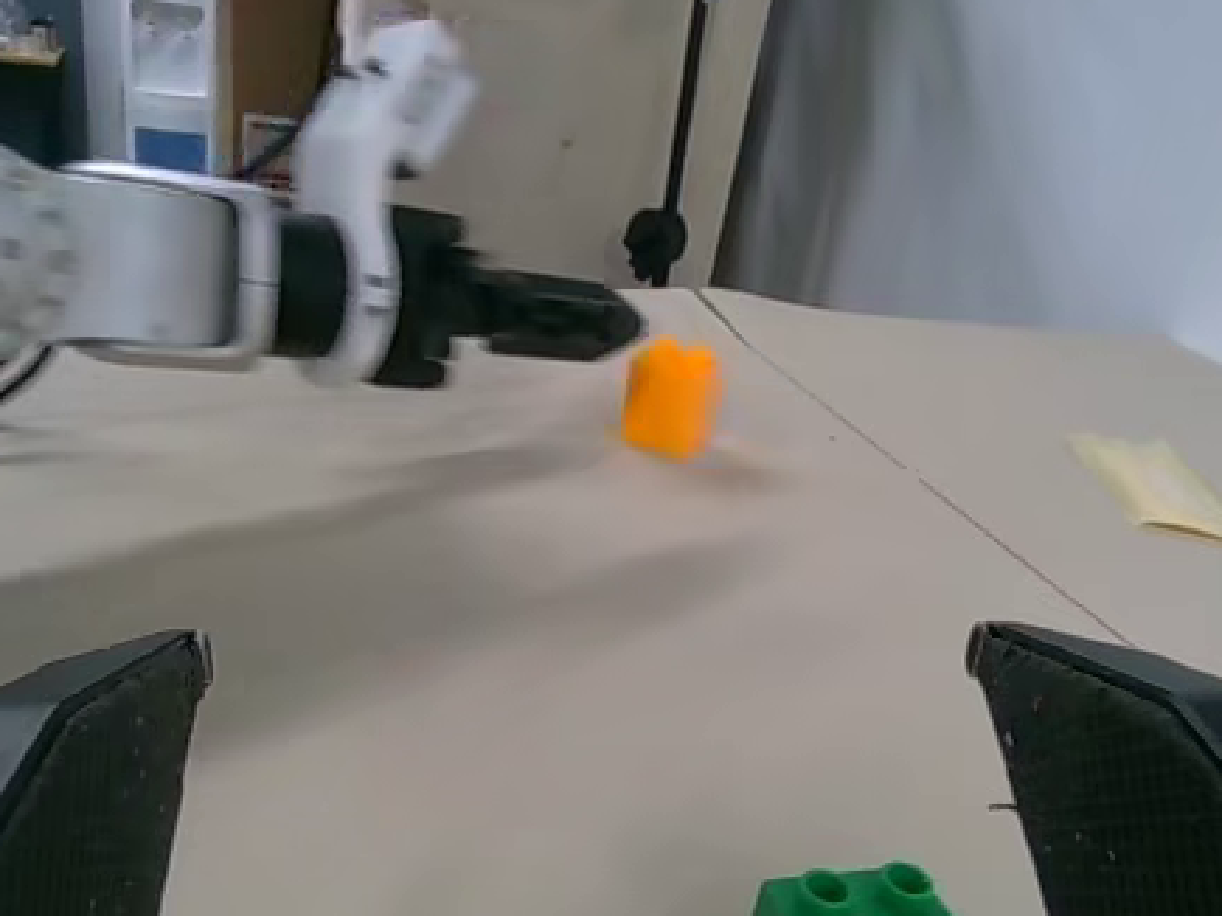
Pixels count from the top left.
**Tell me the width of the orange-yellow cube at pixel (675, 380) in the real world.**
Approx. 0.038 metres

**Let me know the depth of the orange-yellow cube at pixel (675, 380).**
Approx. 0.444 metres

